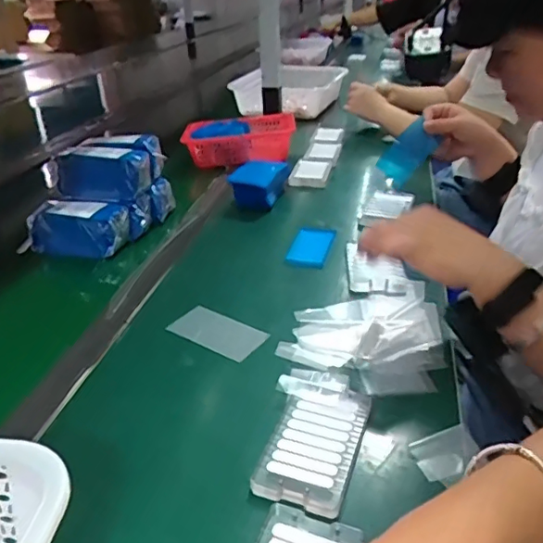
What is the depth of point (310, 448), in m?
0.444
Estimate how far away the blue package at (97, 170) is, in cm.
79.6
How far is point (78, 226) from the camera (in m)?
0.749
